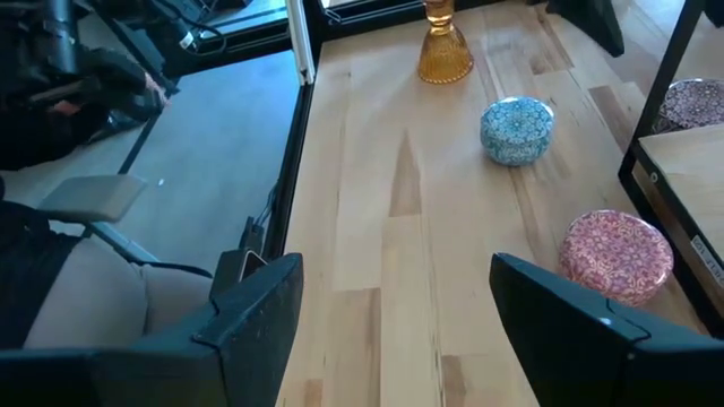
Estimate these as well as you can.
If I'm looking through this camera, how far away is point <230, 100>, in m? Approx. 2.088 metres
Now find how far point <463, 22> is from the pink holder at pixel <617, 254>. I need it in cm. Approx. 40.2 centimetres
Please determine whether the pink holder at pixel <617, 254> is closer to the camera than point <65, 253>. Yes
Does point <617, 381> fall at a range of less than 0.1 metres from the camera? Yes
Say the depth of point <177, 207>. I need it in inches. Approx. 65.3 inches
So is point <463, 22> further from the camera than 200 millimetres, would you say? Yes
